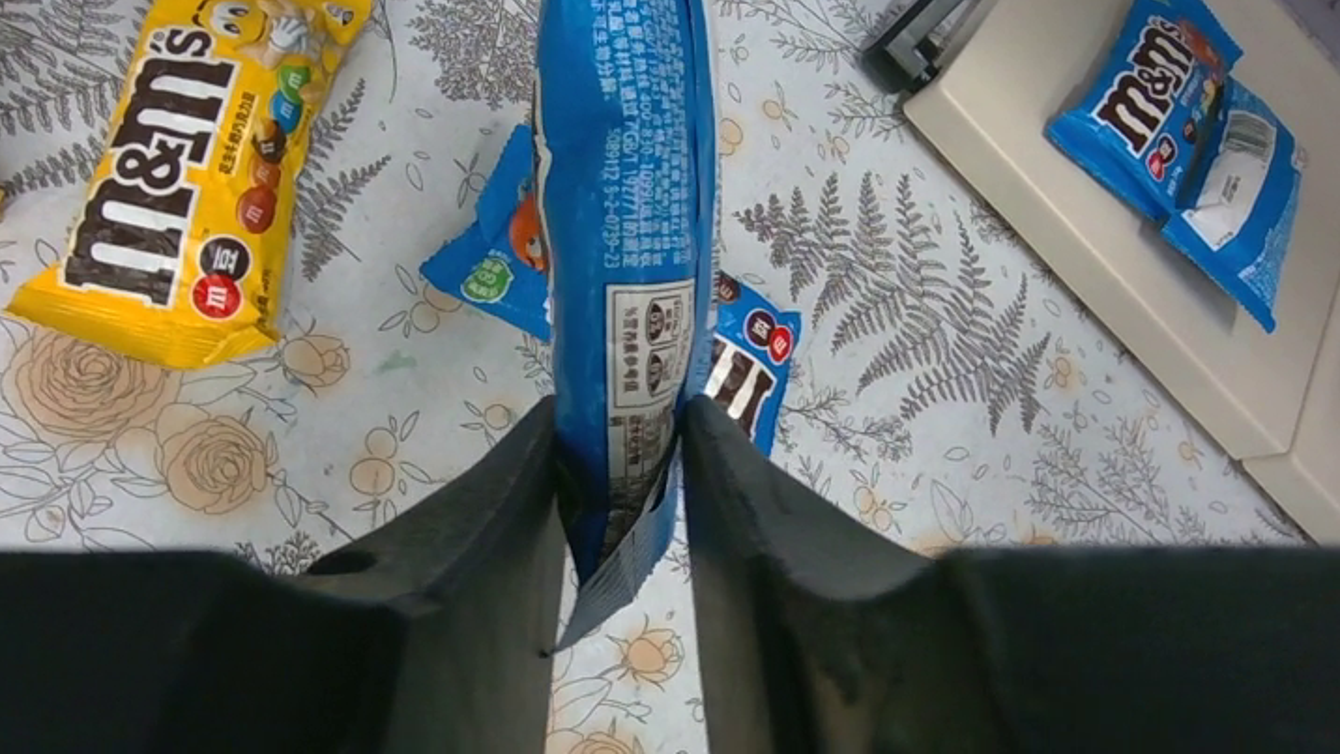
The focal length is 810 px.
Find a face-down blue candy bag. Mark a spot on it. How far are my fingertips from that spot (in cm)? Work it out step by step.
Where the fingertips would meet: pixel (624, 414), depth ≈ 14.9 cm
Face-down blue candy bag: pixel (624, 103), depth ≈ 10.8 cm
Ahead = object depth - fingertip depth = 10.8 - 14.9 = -4.1 cm
Right of the fingertips ≈ 0.0 cm
Down from the fingertips ≈ -4.6 cm
Distance = sqrt(ahead^2 + right^2 + down^2) = sqrt((-4.1)^2 + 0.0^2 + (-4.6)^2) = 6.2 cm
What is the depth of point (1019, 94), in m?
0.345
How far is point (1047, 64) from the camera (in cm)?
35.7
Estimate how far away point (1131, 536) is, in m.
0.344
